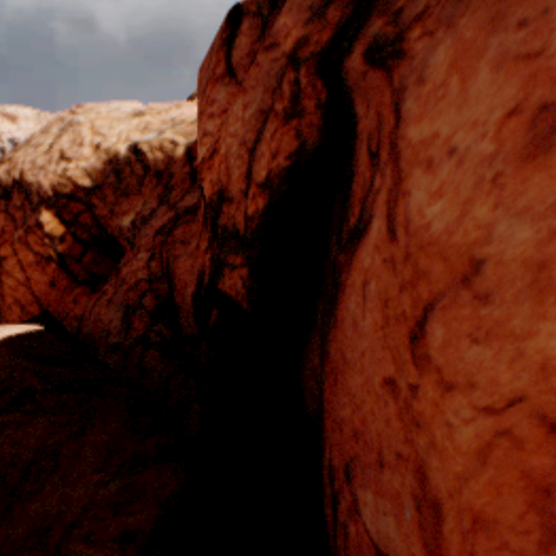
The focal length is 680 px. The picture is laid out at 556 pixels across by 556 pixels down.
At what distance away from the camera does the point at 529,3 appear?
6700 mm

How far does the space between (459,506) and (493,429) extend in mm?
812

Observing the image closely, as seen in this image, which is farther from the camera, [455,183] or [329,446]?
[329,446]

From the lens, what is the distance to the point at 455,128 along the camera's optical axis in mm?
7388

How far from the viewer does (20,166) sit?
21068 mm

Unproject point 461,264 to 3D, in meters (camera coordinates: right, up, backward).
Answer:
(1.63, 0.07, -6.84)

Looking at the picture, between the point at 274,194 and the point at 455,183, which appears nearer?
the point at 455,183

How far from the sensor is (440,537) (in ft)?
21.3

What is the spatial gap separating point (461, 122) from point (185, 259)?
31.4 ft

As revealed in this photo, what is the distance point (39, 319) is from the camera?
19536 millimetres

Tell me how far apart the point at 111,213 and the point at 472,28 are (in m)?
13.2

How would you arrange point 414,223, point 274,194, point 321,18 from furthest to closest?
point 274,194
point 321,18
point 414,223

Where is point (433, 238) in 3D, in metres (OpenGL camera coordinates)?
(1.48, 0.33, -7.37)

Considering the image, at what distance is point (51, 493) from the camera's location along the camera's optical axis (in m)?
10.7

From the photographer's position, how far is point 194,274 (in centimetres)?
1553

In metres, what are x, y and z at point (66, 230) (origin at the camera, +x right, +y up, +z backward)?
(-6.16, 1.36, -19.40)

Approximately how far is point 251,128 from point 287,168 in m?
1.36

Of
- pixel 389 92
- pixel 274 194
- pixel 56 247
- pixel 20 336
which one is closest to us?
pixel 389 92

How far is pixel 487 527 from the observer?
5.77 meters

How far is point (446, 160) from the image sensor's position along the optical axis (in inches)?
292

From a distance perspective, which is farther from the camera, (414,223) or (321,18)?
(321,18)

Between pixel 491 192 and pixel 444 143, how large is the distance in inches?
42.3

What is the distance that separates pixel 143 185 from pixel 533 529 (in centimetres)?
1503
